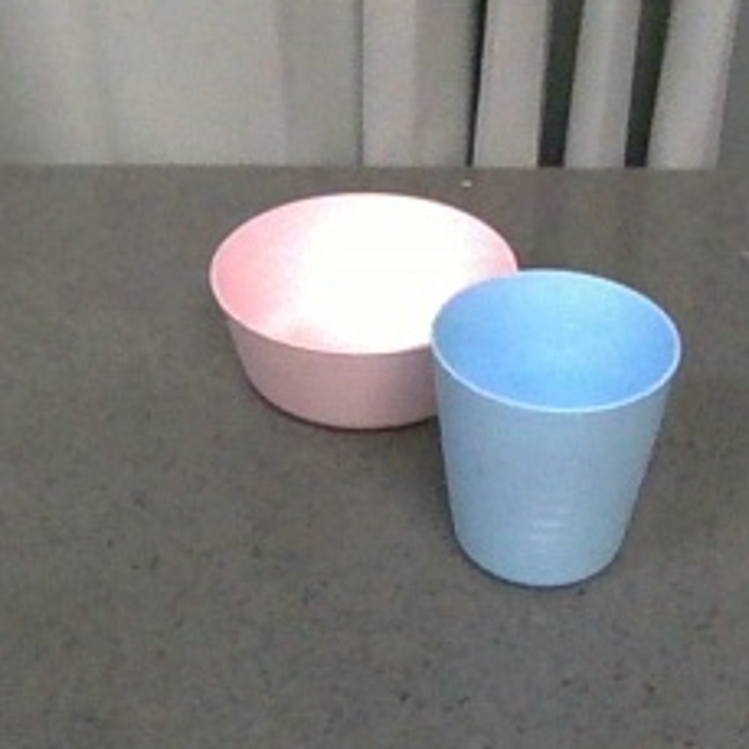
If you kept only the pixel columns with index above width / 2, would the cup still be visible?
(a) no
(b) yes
b
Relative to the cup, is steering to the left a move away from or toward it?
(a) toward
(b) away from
b
